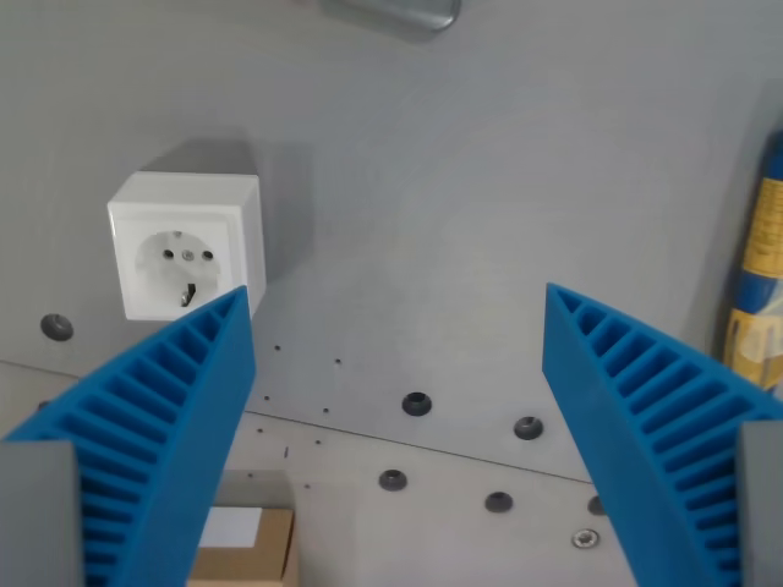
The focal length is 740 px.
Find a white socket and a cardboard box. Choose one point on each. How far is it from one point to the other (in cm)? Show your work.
White socket: pixel (186, 229), depth ≈ 34.4 cm
Cardboard box: pixel (267, 563), depth ≈ 43.7 cm
Offset across the image ≈ 18.9 cm
Depth offset = 43.7 − 34.4 = 9.3 cm
Total distance = √(offset across the image² + depth offset²) = √(18.9² + 9.3²) = 21.1 cm
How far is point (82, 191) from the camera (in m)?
0.387
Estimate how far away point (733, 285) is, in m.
0.409
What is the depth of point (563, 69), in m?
0.356
